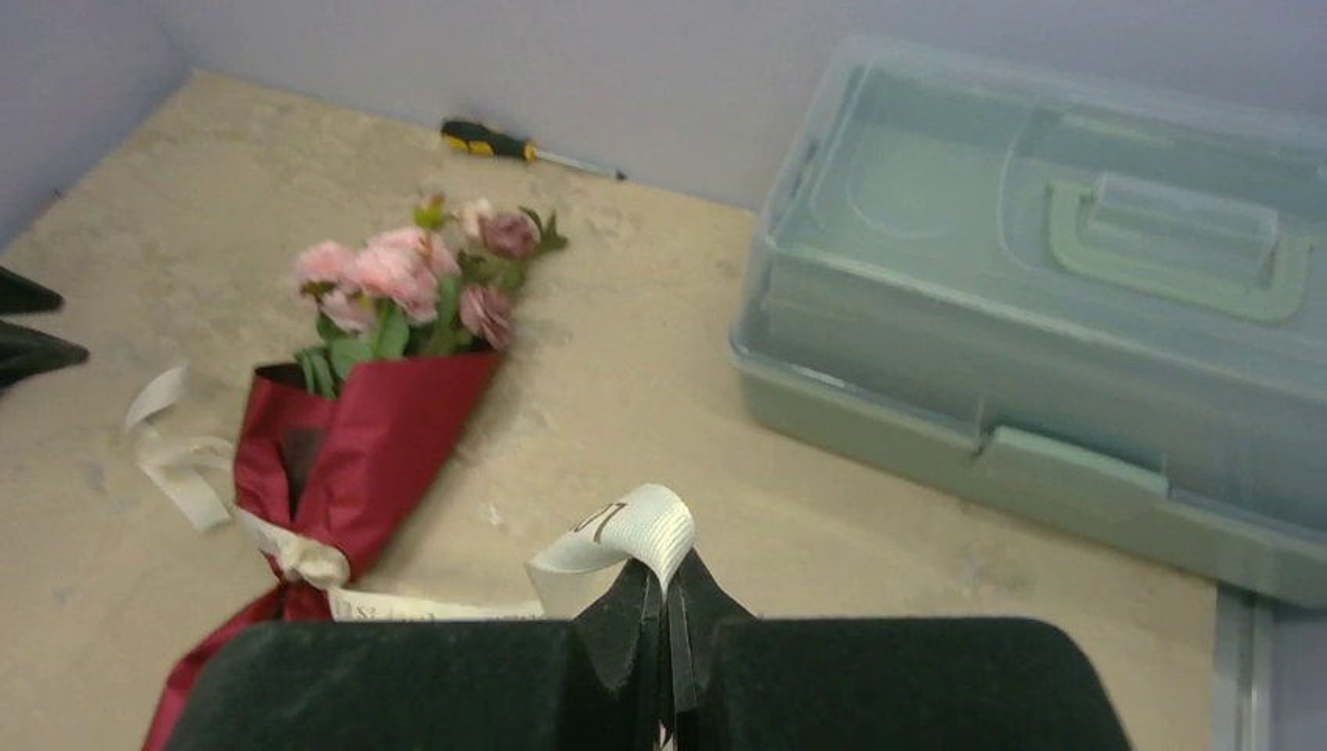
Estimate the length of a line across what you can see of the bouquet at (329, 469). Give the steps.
Physical size ≈ 12.7 cm
Edges: (243, 422), (409, 513)
Apparent size = √((409 − 243)² + (513 − 422)²) = 189 px
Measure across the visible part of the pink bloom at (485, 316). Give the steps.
Physical size ≈ 4.5 cm
Edges: (485, 287), (485, 340)
Apparent size = 340 − 287 = 53 px
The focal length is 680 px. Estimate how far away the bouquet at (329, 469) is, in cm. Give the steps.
Distance = focal length × physical size ÷ apparent size = 680 × 12.7 ÷ 189 = 45.7 cm
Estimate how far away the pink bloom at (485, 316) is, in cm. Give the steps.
Distance = focal length × physical size ÷ apparent size = 680 × 4.5 ÷ 53 = 57.7 cm
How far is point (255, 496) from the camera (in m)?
0.465
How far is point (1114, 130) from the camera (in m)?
0.374
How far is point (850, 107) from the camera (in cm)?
40.3
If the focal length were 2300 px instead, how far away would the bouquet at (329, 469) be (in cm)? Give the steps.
Distance = focal length × physical size ÷ apparent size = 2300 × 12.7 ÷ 189 = 154.6 cm
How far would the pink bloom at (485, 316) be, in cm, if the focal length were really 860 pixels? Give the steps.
Distance = focal length × physical size ÷ apparent size = 860 × 4.5 ÷ 53 = 73.0 cm
